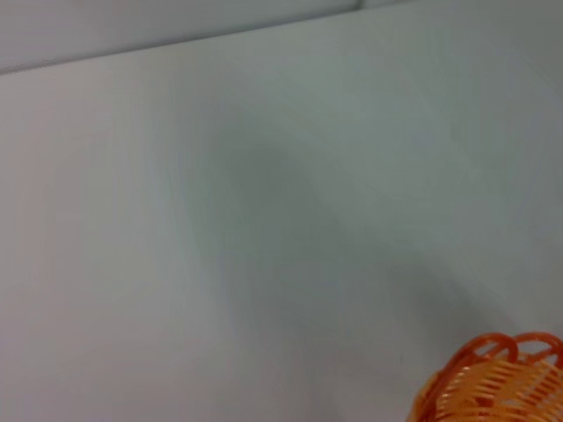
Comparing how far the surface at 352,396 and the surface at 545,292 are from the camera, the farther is the surface at 545,292.
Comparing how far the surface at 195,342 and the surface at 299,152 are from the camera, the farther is the surface at 299,152.
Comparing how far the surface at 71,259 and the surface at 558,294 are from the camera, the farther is the surface at 558,294.
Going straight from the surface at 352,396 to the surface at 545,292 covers 20 centimeters.
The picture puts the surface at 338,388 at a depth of 34 centimeters.
